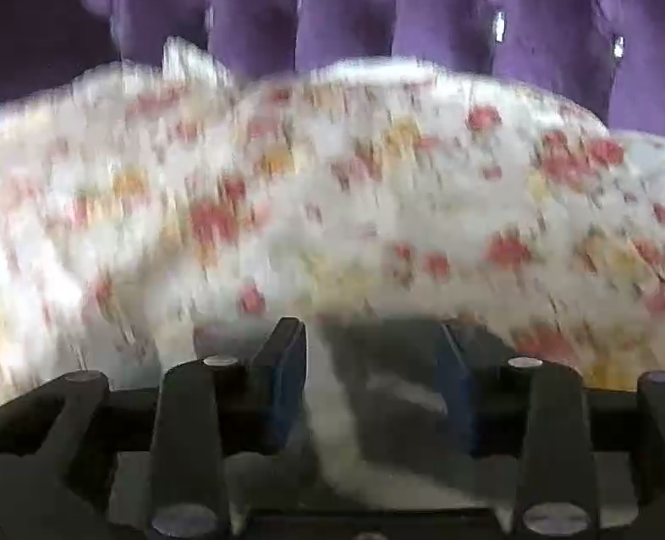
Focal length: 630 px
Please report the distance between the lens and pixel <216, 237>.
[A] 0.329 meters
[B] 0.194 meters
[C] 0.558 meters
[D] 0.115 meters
[A]
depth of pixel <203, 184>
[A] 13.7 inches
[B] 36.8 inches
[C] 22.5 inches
[A]
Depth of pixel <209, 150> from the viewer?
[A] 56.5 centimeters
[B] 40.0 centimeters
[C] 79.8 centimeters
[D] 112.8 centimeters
[B]
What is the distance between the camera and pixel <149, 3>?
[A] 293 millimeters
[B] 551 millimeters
[B]
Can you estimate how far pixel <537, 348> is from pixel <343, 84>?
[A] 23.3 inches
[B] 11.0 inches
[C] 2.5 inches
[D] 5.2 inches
[B]
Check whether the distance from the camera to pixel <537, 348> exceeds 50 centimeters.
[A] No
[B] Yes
[A]
